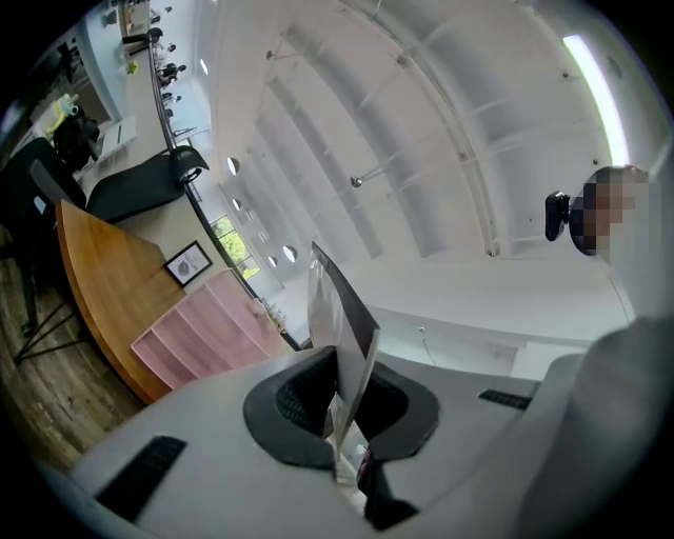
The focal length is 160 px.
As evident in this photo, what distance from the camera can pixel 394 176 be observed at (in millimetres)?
2302

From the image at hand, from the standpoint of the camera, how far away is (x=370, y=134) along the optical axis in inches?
83.12

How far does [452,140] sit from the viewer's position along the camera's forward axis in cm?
133.5

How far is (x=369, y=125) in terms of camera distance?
2066 mm

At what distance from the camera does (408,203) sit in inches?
94.71

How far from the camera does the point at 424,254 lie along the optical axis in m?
2.663
